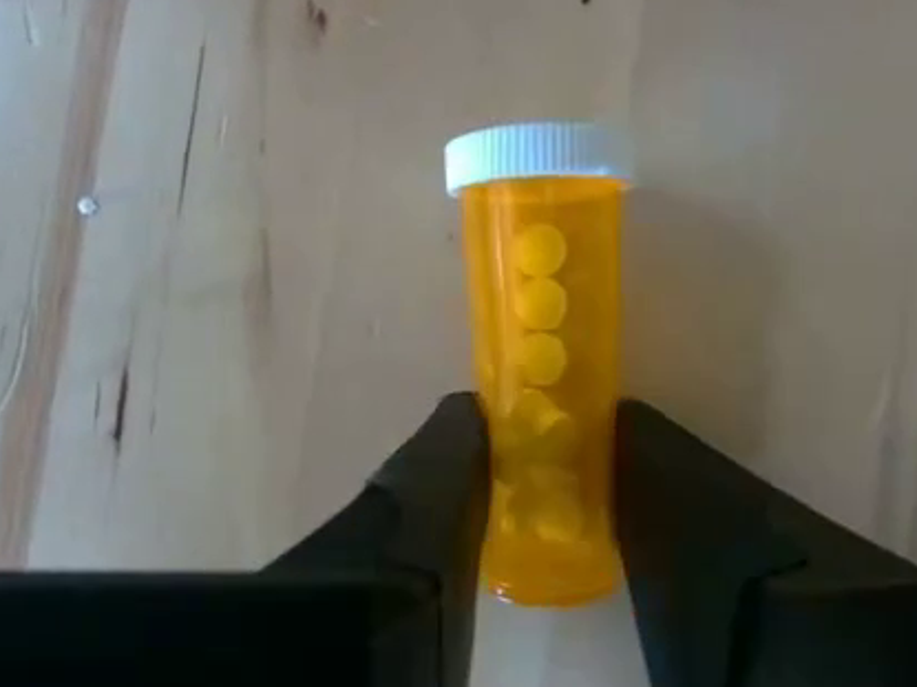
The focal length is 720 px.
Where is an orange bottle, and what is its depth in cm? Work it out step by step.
Location: (535, 173)
Endpoints: (538, 124), (538, 604)
Apparent size = 604 − 124 = 480 px
Physical size ≈ 6.4 cm
Distance = focal length × physical size / apparent size = 720 × 6.4 / 480 = 9.6 cm
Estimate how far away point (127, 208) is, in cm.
11.5
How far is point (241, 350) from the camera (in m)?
0.113
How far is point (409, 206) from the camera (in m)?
0.112
